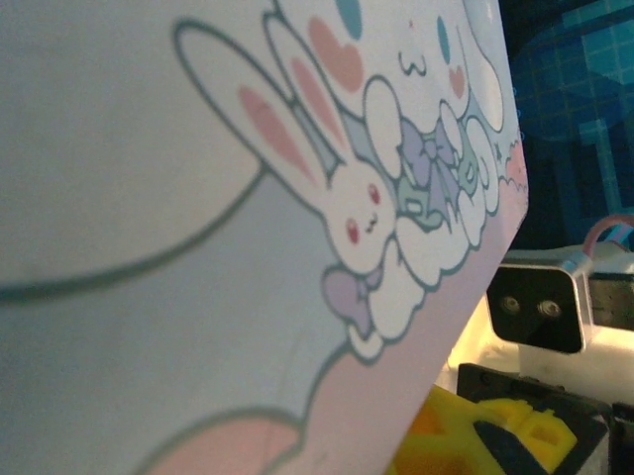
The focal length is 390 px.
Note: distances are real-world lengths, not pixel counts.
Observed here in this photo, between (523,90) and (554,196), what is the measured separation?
0.17 meters

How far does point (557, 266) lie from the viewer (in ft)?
0.53

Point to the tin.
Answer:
[248, 228]

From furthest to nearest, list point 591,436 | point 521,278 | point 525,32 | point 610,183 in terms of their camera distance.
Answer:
point 525,32 → point 610,183 → point 521,278 → point 591,436

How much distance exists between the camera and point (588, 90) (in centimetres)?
56.6

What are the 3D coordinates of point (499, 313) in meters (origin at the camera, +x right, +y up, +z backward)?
(0.088, -0.037, -0.184)

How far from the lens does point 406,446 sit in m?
0.06

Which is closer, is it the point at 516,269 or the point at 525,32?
the point at 516,269

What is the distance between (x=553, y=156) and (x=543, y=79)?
0.12m

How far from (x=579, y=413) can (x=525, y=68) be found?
0.61 metres

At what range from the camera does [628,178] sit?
546 millimetres

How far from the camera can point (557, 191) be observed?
58.5cm

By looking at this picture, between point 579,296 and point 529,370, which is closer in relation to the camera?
point 579,296

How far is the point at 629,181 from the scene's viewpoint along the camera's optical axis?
54.5 centimetres

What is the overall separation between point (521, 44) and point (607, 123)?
179 mm

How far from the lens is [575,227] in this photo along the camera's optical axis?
575mm

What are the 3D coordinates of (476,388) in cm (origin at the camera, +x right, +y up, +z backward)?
(8.2, -7.7, -19.5)

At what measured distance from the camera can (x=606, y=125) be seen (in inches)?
21.91
